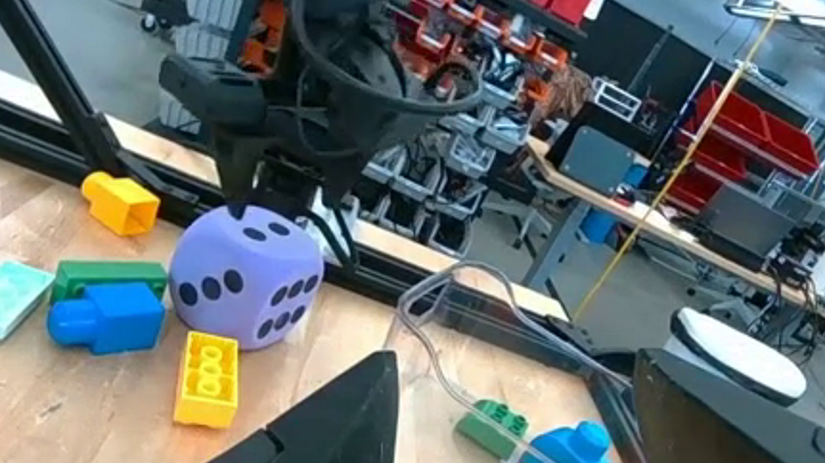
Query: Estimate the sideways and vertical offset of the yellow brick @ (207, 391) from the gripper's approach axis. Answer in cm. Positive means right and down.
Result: (-16, 14)
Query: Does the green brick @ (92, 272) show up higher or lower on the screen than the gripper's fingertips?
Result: higher
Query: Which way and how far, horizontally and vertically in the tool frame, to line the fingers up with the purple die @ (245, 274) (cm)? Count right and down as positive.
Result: (-15, 9)
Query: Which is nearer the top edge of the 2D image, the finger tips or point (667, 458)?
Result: the finger tips
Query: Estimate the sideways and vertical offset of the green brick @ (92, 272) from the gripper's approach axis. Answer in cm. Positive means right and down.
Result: (-24, 9)
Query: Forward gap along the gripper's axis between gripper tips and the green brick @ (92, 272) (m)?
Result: 0.27
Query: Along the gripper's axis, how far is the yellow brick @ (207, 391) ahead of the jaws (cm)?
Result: 22
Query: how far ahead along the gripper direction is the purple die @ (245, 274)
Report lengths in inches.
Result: 11
